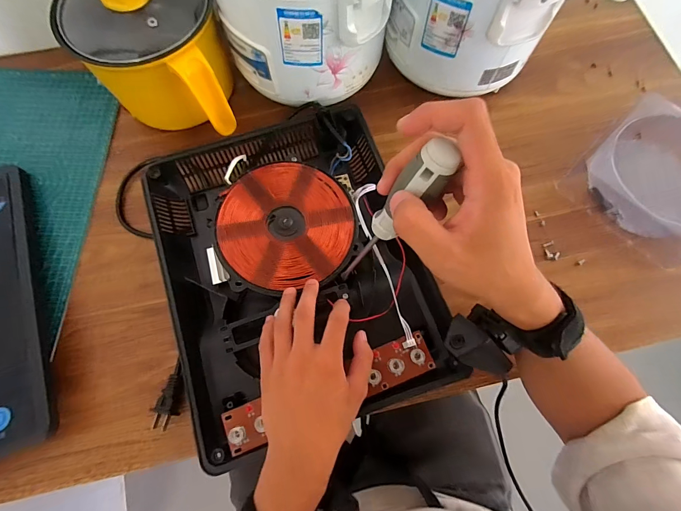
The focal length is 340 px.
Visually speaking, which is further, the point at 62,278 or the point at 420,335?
the point at 62,278

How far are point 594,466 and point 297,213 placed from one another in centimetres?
35.8

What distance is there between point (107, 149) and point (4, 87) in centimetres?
20.7

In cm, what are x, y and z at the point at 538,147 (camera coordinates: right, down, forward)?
(28.6, -15.5, 48.8)

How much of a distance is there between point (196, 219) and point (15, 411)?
266mm

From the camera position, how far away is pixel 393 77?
490 mm

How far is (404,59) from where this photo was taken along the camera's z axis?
0.450 m

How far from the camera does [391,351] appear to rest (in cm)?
34.3

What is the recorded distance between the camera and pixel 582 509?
29.6cm

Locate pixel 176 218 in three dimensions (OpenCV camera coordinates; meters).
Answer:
(-0.198, -0.045, 0.410)

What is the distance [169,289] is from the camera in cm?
35.9

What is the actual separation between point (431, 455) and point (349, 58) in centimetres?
55.2

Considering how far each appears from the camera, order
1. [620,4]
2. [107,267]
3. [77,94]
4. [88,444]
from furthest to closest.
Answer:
[620,4] > [77,94] > [107,267] > [88,444]

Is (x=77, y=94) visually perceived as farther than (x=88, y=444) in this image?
Yes

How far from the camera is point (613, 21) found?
552mm

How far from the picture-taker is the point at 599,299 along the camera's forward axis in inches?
16.53

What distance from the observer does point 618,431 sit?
0.903 feet

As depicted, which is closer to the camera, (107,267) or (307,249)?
(307,249)

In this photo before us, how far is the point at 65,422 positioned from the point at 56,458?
1.33 inches

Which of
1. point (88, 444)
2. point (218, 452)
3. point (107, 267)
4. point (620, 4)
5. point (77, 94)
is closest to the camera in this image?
point (218, 452)

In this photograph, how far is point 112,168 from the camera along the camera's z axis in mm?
455

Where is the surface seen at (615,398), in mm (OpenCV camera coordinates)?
(226, 118, 278)

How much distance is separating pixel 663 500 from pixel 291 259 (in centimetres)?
34.8
